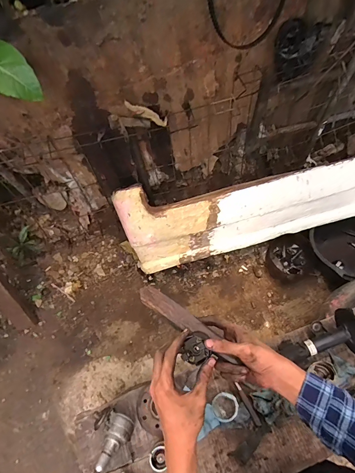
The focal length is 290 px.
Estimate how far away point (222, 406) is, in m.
0.81
